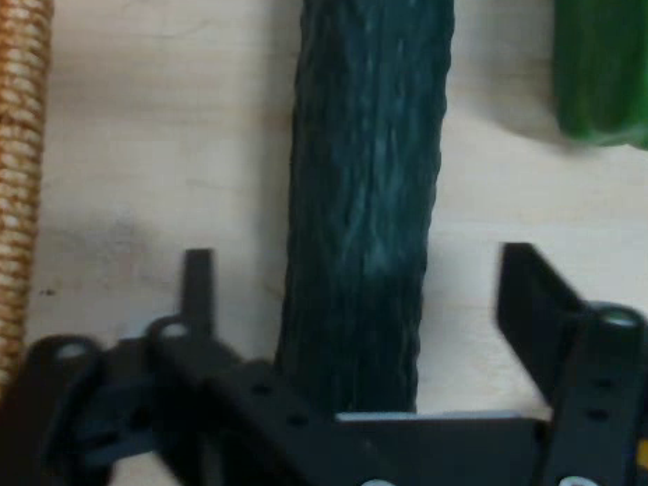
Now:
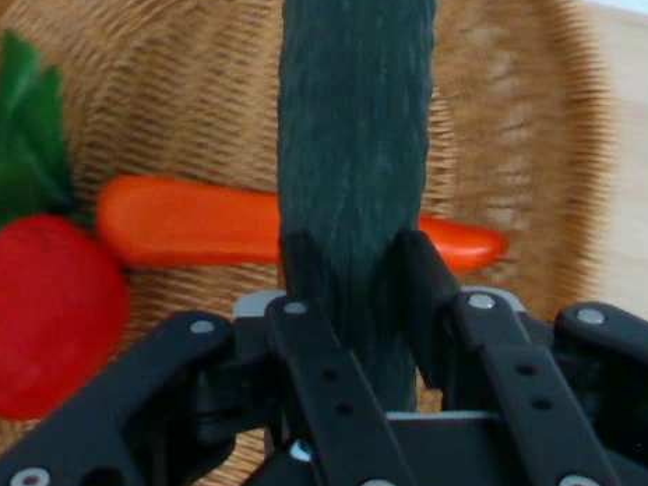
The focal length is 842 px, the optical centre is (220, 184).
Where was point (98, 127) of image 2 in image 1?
out of view
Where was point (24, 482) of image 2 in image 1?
on the gripper
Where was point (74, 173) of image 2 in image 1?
out of view
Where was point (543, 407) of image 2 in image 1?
on the gripper
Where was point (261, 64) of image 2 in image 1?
out of view
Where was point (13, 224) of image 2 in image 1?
out of view
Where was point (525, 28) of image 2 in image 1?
out of view
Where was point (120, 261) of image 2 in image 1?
out of view
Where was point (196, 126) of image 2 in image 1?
out of view
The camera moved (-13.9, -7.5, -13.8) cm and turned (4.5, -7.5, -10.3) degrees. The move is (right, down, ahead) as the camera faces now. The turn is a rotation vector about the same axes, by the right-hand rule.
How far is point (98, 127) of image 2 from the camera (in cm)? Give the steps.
Match in image 1: out of view, so can't triangulate
Depth by eye ≈ 40.2 cm
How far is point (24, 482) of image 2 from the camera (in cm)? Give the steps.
Match in image 1: it moves with the camera, so can't triangulate
Depth by eye ≈ 10.5 cm
